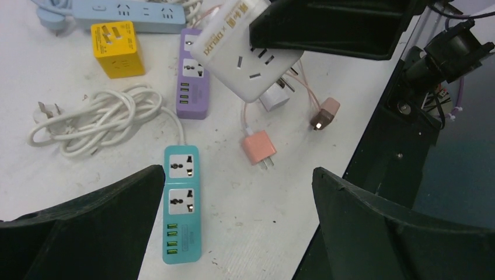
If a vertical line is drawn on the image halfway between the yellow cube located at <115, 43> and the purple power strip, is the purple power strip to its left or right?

right

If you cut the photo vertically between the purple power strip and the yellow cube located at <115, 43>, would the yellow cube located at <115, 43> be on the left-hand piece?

yes

